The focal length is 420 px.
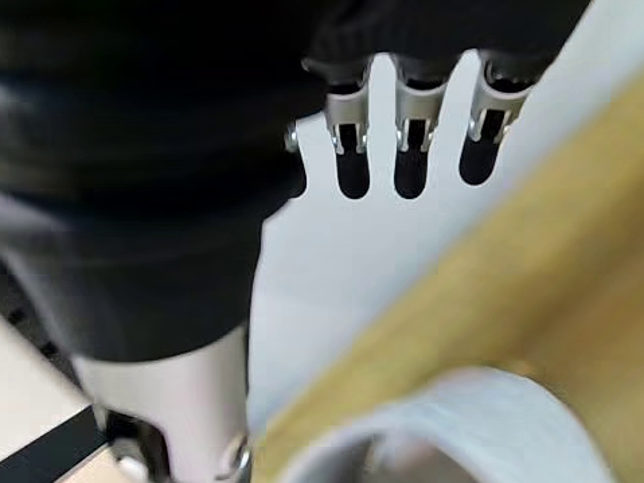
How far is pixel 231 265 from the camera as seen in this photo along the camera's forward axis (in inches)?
2.33

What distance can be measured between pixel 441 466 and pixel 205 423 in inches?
4.71

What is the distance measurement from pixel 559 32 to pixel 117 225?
0.075m

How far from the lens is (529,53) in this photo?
0.257ft

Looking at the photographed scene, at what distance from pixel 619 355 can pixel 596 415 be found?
3.0 cm

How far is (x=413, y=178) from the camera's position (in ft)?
0.550

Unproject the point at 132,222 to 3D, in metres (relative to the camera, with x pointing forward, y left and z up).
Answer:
(0.049, 0.021, 0.002)

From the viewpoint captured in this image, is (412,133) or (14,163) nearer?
(14,163)

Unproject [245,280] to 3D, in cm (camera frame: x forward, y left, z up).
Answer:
(6.3, 1.1, -0.6)

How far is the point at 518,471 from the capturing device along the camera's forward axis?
0.089 m

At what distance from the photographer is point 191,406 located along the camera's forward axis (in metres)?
0.066

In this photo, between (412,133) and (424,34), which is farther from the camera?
(412,133)

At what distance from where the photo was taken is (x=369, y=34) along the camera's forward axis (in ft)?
0.225

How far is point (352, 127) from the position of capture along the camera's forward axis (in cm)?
14.1

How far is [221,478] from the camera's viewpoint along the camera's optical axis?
0.079m

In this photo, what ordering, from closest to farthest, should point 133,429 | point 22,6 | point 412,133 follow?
point 22,6, point 133,429, point 412,133

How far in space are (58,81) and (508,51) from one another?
70 millimetres

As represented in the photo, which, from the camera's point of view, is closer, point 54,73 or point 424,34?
point 54,73

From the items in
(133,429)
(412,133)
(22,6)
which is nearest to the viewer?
(22,6)

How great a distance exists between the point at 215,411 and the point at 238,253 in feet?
0.097

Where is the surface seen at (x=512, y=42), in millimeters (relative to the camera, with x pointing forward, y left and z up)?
(75, -33, 34)

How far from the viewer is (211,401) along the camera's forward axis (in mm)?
68

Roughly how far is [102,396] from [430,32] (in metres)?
0.076
